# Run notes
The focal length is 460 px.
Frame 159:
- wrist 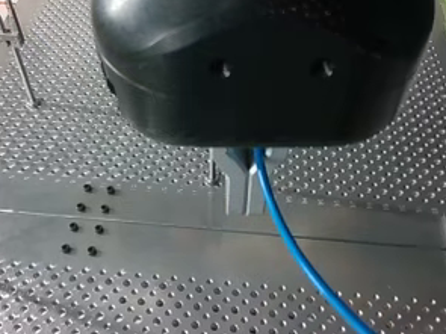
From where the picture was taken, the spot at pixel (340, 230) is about 0.557 meters away.
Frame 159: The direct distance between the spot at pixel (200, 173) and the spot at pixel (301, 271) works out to 0.186 meters.
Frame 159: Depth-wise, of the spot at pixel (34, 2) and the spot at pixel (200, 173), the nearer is the spot at pixel (200, 173).
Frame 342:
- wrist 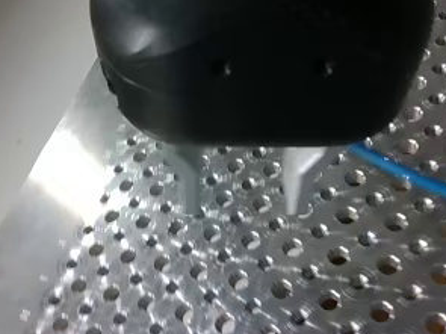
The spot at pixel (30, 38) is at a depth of 1.620 meters.
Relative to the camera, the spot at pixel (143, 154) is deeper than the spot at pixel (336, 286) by 0.071 meters.
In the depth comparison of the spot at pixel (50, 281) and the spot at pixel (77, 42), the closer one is the spot at pixel (50, 281).
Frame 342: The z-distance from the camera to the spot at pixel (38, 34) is 1.626 meters.
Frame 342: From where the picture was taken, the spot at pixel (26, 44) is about 1.607 meters away.
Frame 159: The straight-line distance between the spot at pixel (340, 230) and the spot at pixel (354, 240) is 0.020 meters.
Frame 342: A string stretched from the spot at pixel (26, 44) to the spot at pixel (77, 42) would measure 0.224 meters.
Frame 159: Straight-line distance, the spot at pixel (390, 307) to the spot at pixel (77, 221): 0.368 meters.
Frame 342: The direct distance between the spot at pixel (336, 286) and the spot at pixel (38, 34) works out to 1.679 meters.
